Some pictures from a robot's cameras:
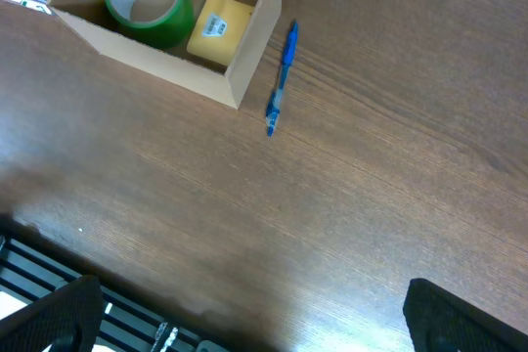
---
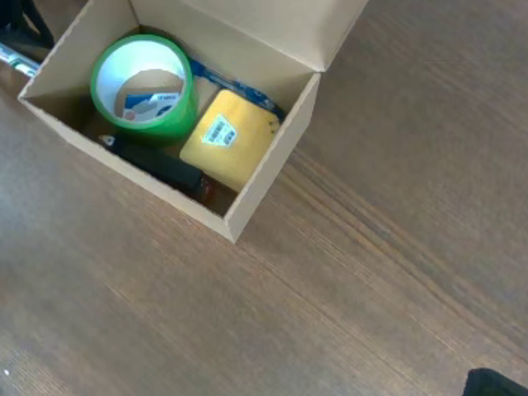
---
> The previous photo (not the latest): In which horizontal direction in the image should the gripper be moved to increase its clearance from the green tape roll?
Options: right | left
right
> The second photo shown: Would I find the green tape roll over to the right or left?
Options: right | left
left
